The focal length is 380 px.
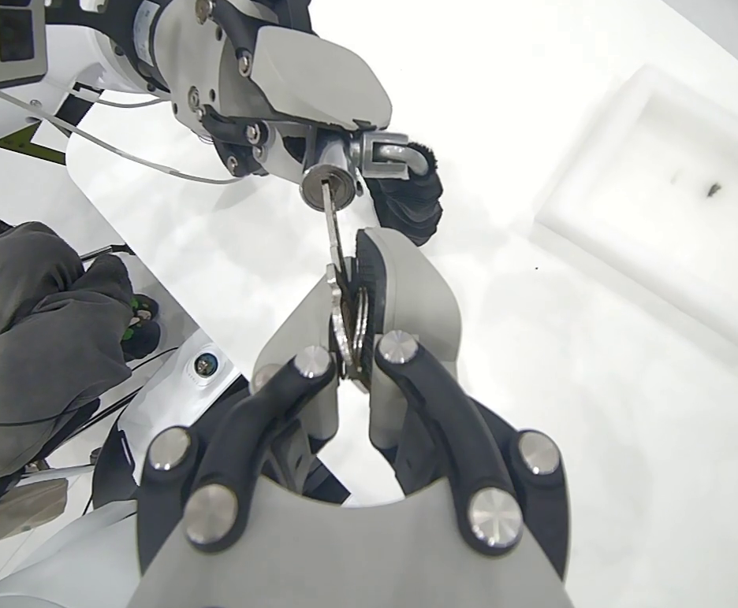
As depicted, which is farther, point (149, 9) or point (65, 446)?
point (65, 446)

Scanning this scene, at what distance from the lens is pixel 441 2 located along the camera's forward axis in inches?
14.42

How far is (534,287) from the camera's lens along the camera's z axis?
0.382m

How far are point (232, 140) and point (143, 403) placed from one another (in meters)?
0.823

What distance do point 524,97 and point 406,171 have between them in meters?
0.311

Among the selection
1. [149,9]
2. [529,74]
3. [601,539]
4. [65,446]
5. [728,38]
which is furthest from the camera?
[65,446]

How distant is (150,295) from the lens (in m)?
1.141

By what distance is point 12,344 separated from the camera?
58.7 centimetres

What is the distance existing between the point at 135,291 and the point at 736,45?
182.1cm

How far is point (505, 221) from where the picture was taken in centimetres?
38.0

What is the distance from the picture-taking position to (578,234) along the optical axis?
1.116 feet

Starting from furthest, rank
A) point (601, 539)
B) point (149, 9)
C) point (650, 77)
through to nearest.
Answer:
point (601, 539) > point (650, 77) > point (149, 9)

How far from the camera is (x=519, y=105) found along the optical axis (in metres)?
0.365

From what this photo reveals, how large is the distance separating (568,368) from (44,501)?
109.0 centimetres

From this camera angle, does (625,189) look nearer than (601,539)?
Yes

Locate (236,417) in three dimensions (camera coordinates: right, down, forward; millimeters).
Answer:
(-26, 21, 73)

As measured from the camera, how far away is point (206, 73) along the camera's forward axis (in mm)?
158

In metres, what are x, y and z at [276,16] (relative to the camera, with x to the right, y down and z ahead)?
(-0.040, -0.120, 0.141)

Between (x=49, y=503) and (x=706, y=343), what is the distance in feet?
4.060

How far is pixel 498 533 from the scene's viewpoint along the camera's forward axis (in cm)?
5.9

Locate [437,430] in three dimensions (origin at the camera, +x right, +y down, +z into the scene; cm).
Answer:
(1.2, 2.4, 7.3)

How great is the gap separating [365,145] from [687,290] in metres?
0.362

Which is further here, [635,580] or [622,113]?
[635,580]
